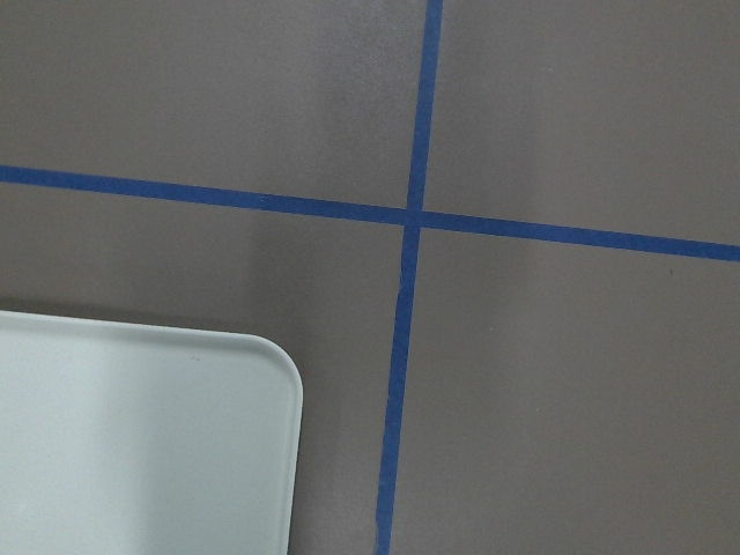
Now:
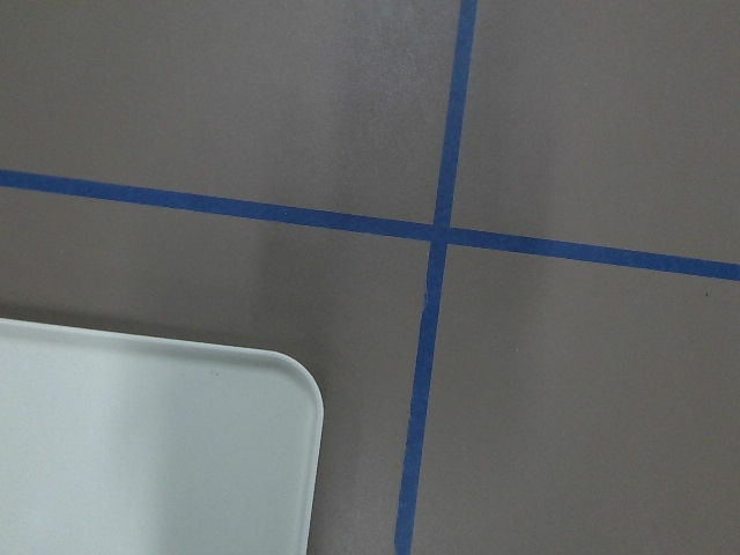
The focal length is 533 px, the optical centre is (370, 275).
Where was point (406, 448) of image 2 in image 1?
[385, 426]
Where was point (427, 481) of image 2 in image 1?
[406, 458]
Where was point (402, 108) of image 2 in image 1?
[374, 96]
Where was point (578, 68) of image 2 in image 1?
[543, 55]
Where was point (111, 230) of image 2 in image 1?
[89, 221]
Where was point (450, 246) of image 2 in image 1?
[423, 230]
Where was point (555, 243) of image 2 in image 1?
[525, 224]
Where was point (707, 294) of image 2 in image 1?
[672, 270]
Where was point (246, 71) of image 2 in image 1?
[220, 62]
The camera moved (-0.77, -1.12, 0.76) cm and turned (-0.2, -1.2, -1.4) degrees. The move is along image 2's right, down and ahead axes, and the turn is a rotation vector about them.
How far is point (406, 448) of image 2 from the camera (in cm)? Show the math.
Same point in image 1: (385, 426)
Lens distortion: small
With the camera's turn undone = (385, 426) rotated by (0.2, 1.2, 1.4) degrees = (392, 425)
Disparity in y = 425 − 448 = -23 px
Pixels from centre = 425 − 275 = 150 px
Depth = (focal length × move down − pixels from centre × move ahead) ÷ disparity = (533 × (-1.12) − 150 × 0.76) ÷ (-23) = (-596.96 − 114) ÷ (-23) = -710.96 ÷ (-23) = 30.9 cm
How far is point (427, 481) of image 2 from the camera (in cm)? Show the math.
Same point in image 1: (406, 458)
Lens distortion: small
With the camera's turn undone = (406, 458) rotated by (0.2, 1.2, 1.4) degrees = (413, 457)
Disparity in y = 457 − 481 = -24 px
Pixels from centre = 457 − 275 = 182 px
Depth = (focal length × move down − pixels from centre × move ahead) ÷ disparity = (533 × (-1.12) − 182 × 0.76) ÷ (-24) = (-596.96 − 138.32) ÷ (-24) = -735.28 ÷ (-24) = 30.6 cm
